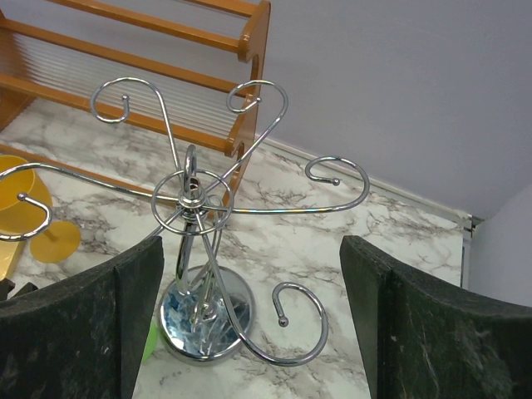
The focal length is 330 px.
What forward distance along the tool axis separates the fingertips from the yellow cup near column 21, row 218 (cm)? 16.3 centimetres or so.
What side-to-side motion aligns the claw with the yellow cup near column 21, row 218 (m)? For the yellow cup near column 21, row 218: 0.297 metres to the left.
